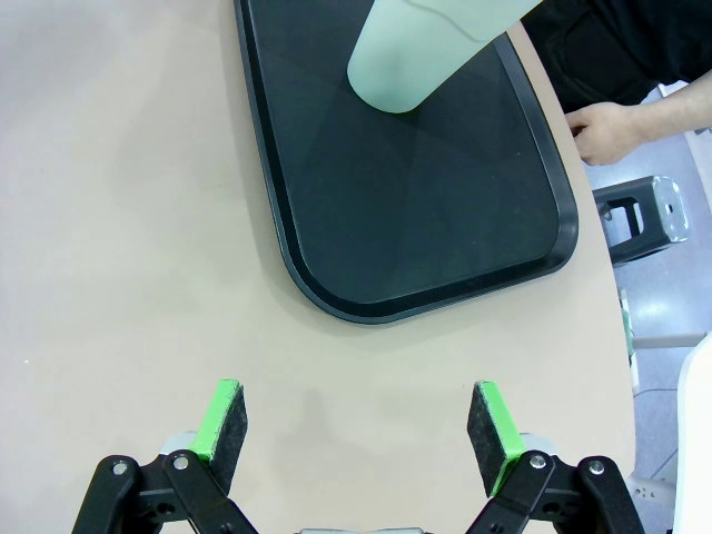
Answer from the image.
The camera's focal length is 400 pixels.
Question: Where along the depth axis is the spot at (241, 77), counting from the camera?
Answer: 269 mm

Question: Where along the depth axis is the spot at (26, 199), counting from the camera?
Answer: 208 mm

Question: Camera distance of the spot at (120, 346)?
Answer: 220 mm

Question: What depth would a depth sensor at the camera report for the spot at (63, 515)?
Answer: 185 mm

Question: Find out if the spot at (189, 372) is farther than 600 mm from the camera
Answer yes or no.
Answer: no

